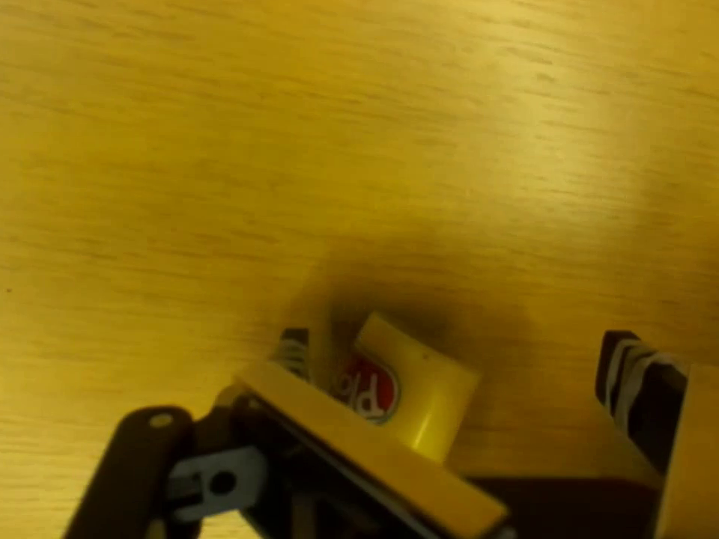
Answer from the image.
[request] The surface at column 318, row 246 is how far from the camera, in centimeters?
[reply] Approx. 17.2 centimeters
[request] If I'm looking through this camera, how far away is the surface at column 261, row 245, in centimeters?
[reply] Approx. 16.9 centimeters
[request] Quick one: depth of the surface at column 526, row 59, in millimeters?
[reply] Approx. 164 millimeters
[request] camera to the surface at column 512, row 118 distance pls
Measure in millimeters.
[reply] Approx. 169 millimeters
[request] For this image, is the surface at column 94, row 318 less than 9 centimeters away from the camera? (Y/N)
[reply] N
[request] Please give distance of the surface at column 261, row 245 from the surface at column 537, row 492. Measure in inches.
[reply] Approx. 4.3 inches
